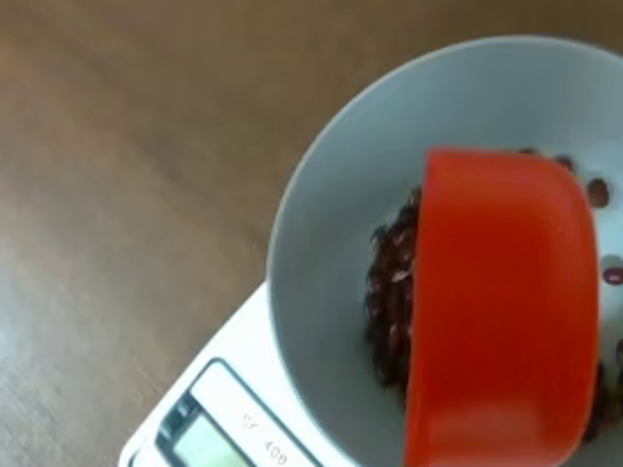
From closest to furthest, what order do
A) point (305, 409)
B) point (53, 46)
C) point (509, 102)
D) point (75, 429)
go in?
point (305, 409), point (509, 102), point (75, 429), point (53, 46)

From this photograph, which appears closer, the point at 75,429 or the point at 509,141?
the point at 509,141

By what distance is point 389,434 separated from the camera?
0.19 meters

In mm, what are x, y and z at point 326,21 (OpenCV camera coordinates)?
(7, -89, 312)

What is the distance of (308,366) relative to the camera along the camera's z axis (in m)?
0.19

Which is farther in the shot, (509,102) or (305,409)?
(509,102)

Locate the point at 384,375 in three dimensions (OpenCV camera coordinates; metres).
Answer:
(0.021, 0.040, 0.206)

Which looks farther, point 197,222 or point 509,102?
point 197,222

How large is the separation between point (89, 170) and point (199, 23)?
0.08 m

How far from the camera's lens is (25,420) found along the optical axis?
12.20 inches

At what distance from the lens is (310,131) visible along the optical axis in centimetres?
30.0

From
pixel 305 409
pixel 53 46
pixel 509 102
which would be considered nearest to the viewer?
pixel 305 409

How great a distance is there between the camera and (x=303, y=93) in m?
0.31

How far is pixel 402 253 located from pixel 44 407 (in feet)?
0.57

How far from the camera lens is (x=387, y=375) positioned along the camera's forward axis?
0.676 ft

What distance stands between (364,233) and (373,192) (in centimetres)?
1.2

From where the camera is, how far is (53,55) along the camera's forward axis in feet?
1.17

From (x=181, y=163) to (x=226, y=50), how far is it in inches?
2.08

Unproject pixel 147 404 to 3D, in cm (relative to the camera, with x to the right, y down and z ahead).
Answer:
(-6.2, 6.7, 29.3)

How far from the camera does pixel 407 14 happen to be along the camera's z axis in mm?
299

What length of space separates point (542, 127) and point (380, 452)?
0.343ft

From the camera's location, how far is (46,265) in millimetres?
327

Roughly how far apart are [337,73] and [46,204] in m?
0.14
